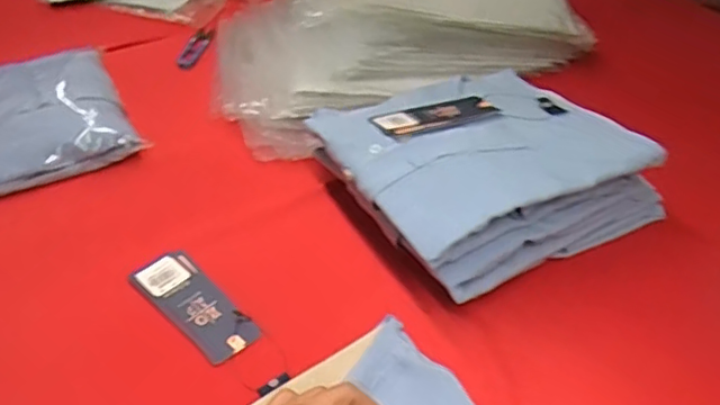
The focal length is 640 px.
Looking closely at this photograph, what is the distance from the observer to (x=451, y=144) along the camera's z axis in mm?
562

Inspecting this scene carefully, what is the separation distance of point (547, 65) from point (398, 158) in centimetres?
37.1

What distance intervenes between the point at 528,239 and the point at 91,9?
72.3cm

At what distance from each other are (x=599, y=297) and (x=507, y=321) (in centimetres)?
9.2

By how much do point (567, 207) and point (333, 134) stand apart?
22.1cm

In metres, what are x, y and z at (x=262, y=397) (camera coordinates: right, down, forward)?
(-0.071, 0.142, 0.469)

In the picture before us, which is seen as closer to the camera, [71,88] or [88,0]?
[71,88]

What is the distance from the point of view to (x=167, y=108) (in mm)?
710

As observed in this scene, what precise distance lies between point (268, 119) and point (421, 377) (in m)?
0.333

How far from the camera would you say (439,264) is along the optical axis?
504 mm

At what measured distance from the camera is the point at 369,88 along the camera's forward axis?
749mm

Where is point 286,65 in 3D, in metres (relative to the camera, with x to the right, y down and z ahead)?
(-0.087, -0.161, 0.759)

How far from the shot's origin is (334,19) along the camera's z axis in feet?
2.622

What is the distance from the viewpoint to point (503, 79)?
2.263ft

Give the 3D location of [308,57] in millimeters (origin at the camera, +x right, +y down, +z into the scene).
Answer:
(-62, -174, 773)

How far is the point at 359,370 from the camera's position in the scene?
0.485 metres

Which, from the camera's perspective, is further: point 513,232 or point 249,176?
point 249,176

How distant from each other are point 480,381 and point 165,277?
0.276m

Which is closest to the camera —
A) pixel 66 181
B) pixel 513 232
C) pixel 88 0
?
pixel 513 232

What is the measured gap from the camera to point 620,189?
2.026ft

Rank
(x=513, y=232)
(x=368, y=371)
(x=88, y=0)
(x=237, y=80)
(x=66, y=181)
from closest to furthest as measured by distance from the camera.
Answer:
(x=368, y=371)
(x=513, y=232)
(x=66, y=181)
(x=237, y=80)
(x=88, y=0)

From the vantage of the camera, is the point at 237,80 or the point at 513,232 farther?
the point at 237,80

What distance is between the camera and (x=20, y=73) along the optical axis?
0.713m
